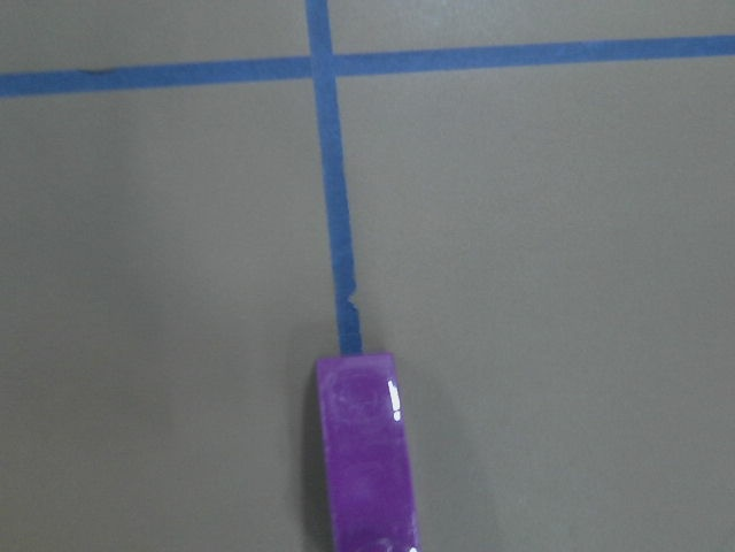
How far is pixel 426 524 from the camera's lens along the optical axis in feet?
0.863

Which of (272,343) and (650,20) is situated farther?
(650,20)

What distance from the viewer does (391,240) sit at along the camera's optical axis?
269 mm

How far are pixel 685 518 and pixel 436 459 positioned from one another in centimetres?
13.3

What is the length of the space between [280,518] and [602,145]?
0.819ft

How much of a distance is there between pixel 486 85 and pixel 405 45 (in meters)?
0.046

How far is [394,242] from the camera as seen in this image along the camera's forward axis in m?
0.270

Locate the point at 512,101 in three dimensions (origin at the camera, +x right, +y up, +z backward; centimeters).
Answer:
(7.5, 9.2, -27.8)

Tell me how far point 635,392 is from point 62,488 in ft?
0.937

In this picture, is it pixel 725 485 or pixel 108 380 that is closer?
pixel 108 380

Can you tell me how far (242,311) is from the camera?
10.29 inches

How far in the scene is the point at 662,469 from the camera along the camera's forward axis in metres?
0.275

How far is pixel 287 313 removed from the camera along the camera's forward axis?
0.263 m

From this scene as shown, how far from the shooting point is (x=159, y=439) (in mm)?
255

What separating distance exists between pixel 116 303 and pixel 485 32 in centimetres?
23.1

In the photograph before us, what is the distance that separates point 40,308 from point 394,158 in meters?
0.186

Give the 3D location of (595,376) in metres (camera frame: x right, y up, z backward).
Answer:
(0.117, -0.050, -0.274)

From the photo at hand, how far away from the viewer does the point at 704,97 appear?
28.7cm

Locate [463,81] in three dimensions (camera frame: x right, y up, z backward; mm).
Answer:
(49, 103, -277)

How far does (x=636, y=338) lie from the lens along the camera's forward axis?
0.277m
